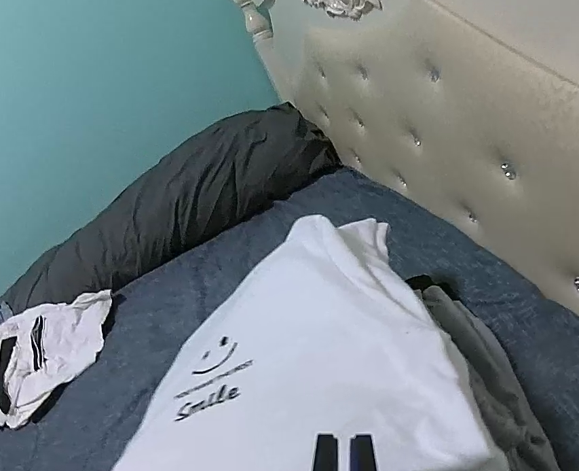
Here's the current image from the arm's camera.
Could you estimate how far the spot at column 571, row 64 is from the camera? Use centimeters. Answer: 24.5 centimeters
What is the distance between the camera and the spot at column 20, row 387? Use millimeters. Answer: 759 millimeters
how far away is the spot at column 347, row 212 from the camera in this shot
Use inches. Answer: 29.3 inches
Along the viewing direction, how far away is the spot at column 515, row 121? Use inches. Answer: 13.0 inches
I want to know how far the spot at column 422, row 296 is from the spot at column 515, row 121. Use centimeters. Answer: 19.9 centimeters
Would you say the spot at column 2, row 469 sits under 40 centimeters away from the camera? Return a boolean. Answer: false
